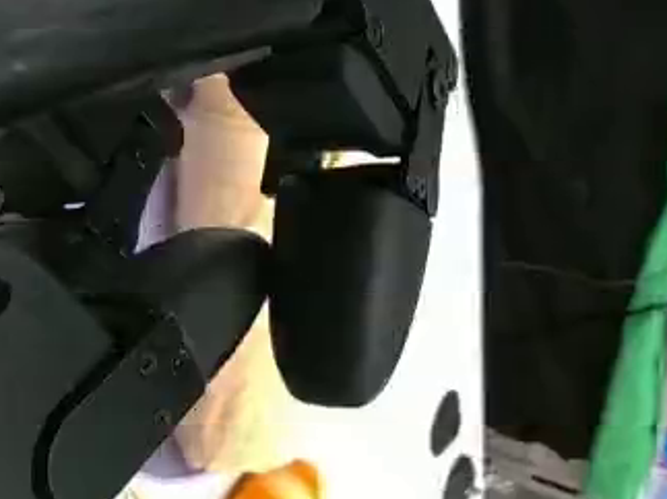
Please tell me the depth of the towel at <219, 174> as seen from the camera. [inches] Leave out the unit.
13.0
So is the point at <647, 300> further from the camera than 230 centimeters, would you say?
no
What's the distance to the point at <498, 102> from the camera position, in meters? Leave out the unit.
0.941
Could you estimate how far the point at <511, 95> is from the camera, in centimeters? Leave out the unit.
93.2
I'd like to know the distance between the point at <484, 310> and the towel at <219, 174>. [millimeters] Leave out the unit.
761
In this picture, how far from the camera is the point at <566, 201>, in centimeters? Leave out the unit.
93.9
